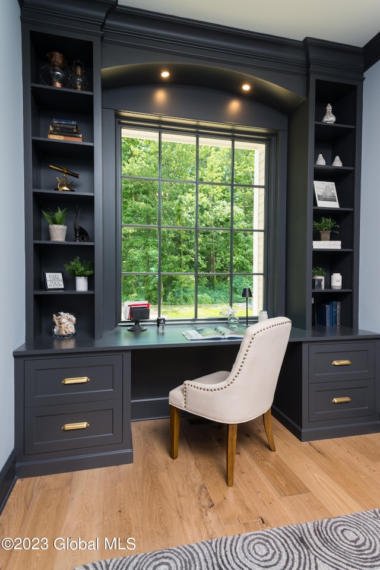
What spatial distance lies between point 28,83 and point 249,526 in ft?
9.46

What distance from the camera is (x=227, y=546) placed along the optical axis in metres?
1.50

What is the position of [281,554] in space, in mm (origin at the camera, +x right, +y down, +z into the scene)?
(408, 1201, 1462)

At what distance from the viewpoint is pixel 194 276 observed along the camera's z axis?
2.98 metres

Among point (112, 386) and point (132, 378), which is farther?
point (132, 378)

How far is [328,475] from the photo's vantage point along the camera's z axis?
204cm

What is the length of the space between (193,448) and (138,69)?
2.79 meters

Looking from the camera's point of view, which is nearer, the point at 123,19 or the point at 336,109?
the point at 123,19

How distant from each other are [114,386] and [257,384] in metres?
0.91

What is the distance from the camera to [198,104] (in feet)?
9.12

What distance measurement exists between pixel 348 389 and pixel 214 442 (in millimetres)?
1116

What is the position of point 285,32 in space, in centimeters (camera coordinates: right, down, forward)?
(73, -191, 250)

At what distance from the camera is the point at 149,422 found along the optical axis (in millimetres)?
2740

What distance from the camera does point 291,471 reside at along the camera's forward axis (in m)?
2.09

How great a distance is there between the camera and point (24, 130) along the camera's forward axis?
7.07 feet

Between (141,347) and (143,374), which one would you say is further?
(143,374)

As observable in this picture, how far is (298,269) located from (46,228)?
6.82 ft

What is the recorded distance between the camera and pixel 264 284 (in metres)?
3.14

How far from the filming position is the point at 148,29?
2.33 m

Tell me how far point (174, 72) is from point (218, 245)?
1.43m

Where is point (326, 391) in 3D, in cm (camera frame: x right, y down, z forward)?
(104, 81, 251)
